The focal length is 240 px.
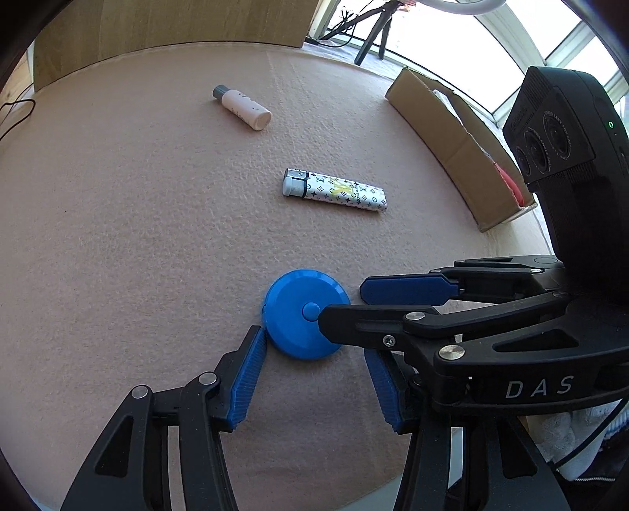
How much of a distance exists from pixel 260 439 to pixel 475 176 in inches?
13.08

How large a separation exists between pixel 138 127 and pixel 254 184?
0.435 ft

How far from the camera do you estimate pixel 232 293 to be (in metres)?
0.131

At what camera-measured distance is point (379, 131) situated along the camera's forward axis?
0.249 metres

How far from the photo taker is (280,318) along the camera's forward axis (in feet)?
0.403

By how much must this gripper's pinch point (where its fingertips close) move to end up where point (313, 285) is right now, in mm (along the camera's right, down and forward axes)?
(-1, -25, 2)

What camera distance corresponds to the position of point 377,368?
0.091 m

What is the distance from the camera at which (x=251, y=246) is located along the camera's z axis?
0.145 meters

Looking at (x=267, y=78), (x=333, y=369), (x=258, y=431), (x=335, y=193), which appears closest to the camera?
(x=258, y=431)

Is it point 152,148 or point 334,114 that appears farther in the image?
point 334,114

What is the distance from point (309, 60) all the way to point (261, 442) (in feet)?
1.526

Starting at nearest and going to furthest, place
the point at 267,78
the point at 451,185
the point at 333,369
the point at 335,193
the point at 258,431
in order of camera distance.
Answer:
the point at 258,431 < the point at 333,369 < the point at 335,193 < the point at 267,78 < the point at 451,185

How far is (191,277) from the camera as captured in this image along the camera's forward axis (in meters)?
0.126

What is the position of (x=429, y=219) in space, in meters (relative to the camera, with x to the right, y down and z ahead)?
(0.112, -0.048, 0.217)

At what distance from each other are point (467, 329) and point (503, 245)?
0.303 metres

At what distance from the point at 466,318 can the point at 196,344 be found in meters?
0.127

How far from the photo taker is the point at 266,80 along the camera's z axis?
0.221m

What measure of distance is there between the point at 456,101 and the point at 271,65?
347 millimetres

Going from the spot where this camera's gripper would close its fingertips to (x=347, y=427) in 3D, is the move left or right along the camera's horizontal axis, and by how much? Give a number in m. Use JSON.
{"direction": "right", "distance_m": 0.019}

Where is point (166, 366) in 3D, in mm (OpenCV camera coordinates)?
(-80, 53, 104)

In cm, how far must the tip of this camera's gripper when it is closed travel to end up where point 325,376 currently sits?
2.9

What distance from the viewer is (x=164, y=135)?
0.493 ft

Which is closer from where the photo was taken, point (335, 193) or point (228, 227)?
point (228, 227)

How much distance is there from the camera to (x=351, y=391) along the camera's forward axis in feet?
0.437

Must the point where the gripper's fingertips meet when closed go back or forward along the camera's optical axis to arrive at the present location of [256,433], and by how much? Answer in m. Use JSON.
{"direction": "back", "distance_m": 0.024}

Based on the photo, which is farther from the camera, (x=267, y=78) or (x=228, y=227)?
(x=267, y=78)

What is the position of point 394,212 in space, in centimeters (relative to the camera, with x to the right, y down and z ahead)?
(6.8, -4.9, 20.1)
